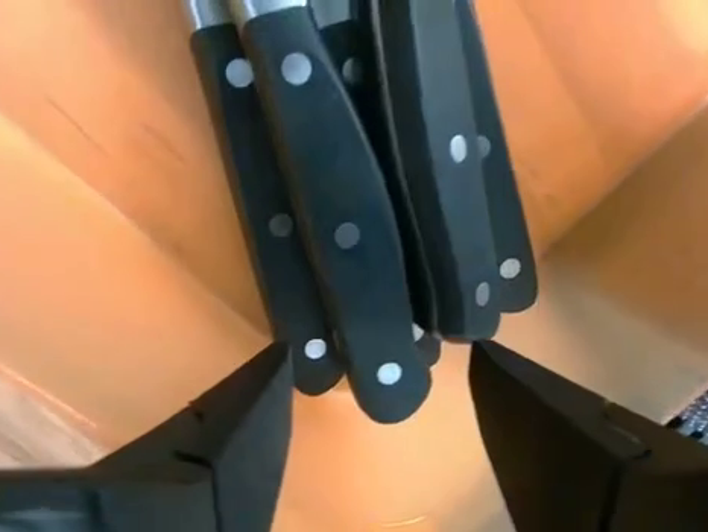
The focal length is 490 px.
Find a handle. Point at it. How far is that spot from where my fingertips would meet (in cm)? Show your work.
Where the fingertips would meet: pixel (390, 359), depth ~ 10.9 cm
Handle: pixel (327, 160), depth ~ 10.4 cm
Forward = object depth - fingertip depth = 10.4 - 10.9 = -0.5 cm
Right of the fingertips ~ -1.4 cm
Down from the fingertips ~ -4.3 cm
Total distance = sqrt(forward**2 + right**2 + down**2) = sqrt((-0.5)**2 + (-1.4)**2 + (-4.3)**2) = 4.5 cm
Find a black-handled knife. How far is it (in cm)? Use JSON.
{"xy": [421, 66], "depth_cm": 9.8}
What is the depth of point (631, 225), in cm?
15.3
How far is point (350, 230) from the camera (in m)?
0.109
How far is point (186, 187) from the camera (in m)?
0.133
